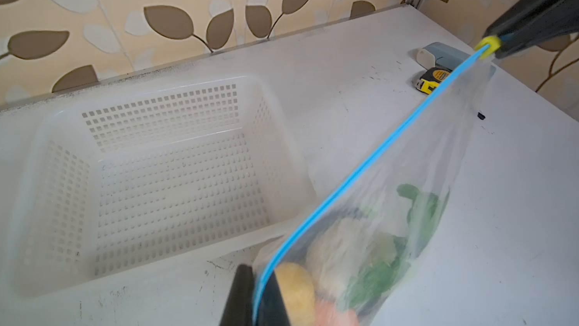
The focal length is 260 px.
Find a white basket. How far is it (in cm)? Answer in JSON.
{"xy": [161, 174], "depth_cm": 44.4}
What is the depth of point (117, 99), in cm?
41.1
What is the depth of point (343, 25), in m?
0.735
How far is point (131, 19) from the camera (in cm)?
54.7
